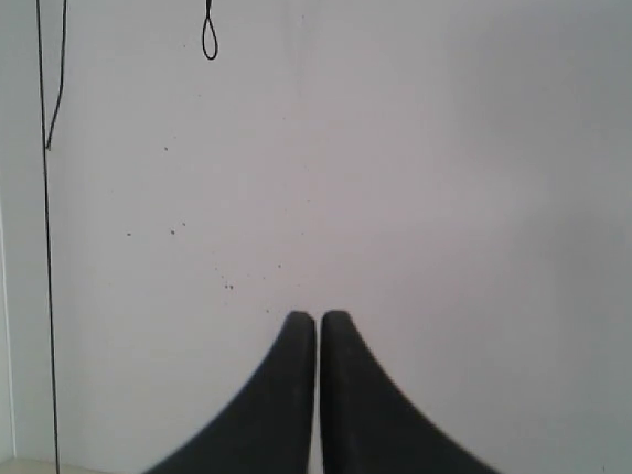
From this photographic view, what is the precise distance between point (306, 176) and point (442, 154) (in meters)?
0.157

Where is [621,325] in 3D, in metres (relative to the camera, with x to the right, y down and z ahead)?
(0.302, 0.087, 0.543)

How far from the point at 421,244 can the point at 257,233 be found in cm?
19.6

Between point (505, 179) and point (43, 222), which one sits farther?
point (43, 222)

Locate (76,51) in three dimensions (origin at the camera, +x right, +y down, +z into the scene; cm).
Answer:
(-31.0, -24.1, 70.3)

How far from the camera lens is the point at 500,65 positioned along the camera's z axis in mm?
544

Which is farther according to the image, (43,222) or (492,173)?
(43,222)

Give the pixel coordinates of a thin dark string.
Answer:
[47, 233]

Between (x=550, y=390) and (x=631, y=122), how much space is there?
28.1 cm

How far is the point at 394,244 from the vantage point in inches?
23.77

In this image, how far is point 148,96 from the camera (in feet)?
2.225

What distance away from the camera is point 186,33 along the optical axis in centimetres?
65.0

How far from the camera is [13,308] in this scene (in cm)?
79.2

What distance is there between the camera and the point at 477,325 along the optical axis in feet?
1.930

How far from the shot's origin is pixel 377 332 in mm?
625

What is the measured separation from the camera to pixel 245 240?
2.170ft

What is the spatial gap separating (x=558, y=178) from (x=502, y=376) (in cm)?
21.7
